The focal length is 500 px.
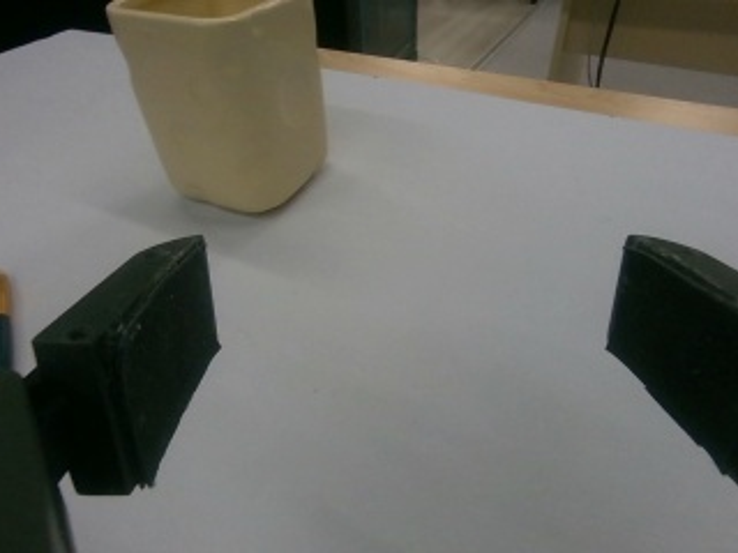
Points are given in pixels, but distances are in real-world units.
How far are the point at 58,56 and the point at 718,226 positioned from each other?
0.616 m

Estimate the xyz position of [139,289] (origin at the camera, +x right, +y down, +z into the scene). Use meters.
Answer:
(-0.035, 0.002, 0.078)

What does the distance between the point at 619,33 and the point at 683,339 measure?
1.531m

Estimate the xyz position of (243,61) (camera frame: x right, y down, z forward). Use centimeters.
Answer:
(-5.9, -10.1, 23.6)

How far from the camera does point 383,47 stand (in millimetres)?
1862

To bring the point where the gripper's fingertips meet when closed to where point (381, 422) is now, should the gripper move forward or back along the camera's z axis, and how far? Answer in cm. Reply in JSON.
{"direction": "forward", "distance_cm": 7.8}

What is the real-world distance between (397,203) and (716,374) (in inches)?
9.15

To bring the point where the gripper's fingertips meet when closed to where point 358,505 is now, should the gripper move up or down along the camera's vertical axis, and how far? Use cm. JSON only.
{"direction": "down", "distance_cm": 7.1}

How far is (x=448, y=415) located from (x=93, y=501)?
13.0 centimetres

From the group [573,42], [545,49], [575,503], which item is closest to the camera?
[575,503]

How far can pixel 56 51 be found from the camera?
1.786 ft

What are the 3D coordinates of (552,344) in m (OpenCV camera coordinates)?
(0.078, 0.029, 0.212)

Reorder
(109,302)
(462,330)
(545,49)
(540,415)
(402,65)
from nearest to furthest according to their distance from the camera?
(109,302) < (540,415) < (462,330) < (402,65) < (545,49)

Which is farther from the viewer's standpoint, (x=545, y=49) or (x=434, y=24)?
(x=434, y=24)

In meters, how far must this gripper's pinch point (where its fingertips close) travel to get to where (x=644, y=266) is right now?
0.046

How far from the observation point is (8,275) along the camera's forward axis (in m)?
0.270

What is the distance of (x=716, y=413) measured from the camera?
77mm

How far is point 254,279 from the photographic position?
0.837 ft

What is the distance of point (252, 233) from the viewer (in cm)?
28.5

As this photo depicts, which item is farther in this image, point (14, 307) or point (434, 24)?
point (434, 24)

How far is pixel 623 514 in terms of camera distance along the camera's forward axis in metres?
0.159

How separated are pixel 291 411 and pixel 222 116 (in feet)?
0.492

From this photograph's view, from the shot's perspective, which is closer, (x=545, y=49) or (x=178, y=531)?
(x=178, y=531)

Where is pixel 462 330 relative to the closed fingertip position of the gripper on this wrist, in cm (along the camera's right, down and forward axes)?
(3.1, 1.7, 10.9)

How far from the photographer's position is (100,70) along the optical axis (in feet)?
1.627

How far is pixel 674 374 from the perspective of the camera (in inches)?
3.35

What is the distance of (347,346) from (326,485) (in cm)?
6.2
